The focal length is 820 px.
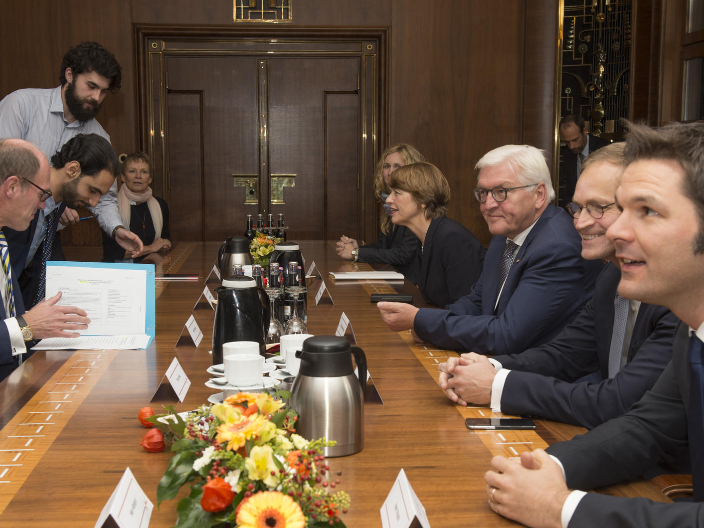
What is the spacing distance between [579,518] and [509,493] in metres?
0.12

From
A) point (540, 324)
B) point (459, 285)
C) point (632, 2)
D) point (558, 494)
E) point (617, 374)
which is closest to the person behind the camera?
point (558, 494)

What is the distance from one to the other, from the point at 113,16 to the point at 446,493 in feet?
22.0

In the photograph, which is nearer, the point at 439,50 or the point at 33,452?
the point at 33,452

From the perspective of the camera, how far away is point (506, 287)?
9.32 feet

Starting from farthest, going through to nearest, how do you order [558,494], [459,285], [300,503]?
[459,285], [558,494], [300,503]

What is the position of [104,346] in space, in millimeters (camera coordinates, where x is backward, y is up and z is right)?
(-2560, -259, -778)

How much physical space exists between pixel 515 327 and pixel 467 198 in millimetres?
5201

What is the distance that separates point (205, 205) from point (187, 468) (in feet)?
21.9

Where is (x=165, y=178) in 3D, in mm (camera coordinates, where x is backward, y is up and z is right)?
(-7493, 782, -1700)

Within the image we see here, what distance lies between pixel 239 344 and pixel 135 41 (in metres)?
5.89

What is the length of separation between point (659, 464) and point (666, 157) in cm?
77

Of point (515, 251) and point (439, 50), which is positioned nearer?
point (515, 251)

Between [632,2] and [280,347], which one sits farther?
[632,2]

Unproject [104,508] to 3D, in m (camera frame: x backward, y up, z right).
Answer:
(-1.16, -0.35, -0.35)

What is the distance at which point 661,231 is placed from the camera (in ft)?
4.53

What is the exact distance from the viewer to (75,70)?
4.69 m

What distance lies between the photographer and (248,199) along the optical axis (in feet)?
25.3

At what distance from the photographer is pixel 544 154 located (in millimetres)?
3035

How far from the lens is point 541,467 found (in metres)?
1.36

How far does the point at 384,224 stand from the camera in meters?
5.56

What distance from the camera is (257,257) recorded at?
13.3ft

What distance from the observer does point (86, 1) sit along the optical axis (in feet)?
23.4
